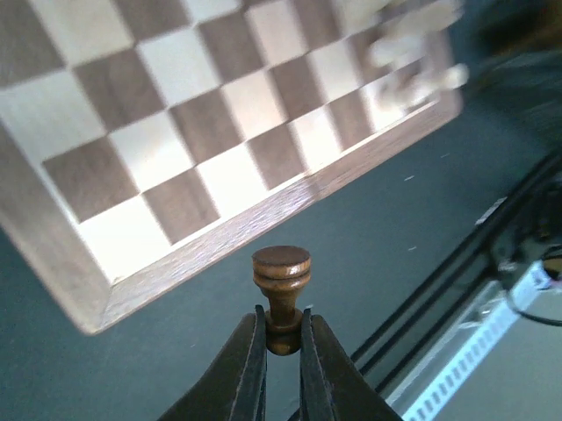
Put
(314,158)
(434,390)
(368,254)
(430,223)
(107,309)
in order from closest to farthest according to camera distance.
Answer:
(107,309)
(314,158)
(368,254)
(430,223)
(434,390)

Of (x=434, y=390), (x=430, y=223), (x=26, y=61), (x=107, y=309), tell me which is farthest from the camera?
(x=434, y=390)

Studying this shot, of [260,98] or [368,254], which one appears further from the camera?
[368,254]

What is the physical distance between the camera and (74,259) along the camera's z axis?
157mm

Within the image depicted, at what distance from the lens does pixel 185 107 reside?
170 mm

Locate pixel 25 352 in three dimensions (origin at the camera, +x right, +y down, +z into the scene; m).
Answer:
(-0.131, 0.071, 0.174)

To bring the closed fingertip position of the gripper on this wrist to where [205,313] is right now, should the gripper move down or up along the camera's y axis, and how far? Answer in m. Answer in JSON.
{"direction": "down", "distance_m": 0.030}

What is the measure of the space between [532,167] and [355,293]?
0.831ft

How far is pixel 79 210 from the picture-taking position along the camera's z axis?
156 millimetres

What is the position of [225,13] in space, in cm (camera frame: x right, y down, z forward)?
(-2.9, -10.0, 17.2)

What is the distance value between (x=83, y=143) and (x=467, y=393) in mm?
419

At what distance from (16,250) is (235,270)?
0.380ft

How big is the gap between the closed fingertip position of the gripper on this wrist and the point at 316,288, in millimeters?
161

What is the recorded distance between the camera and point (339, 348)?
0.07m

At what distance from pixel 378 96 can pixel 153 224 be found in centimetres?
16.0

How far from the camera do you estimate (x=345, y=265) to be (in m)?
0.26

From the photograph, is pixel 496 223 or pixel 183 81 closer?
pixel 183 81

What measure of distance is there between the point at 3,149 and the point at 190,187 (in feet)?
0.26

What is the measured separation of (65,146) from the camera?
0.15m

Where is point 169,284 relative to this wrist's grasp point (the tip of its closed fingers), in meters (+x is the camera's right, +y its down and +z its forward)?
(-0.060, 0.004, 0.083)

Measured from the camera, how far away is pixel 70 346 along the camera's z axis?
184 mm

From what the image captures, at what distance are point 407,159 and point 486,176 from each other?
0.11 m

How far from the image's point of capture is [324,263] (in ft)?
0.83

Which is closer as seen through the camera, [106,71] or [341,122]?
[106,71]

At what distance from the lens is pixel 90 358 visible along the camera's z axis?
0.619 feet

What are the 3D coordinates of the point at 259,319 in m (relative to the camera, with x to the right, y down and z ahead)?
(-0.006, 0.026, 0.084)

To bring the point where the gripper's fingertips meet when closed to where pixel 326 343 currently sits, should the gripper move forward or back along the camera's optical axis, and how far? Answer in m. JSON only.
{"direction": "back", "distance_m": 0.024}
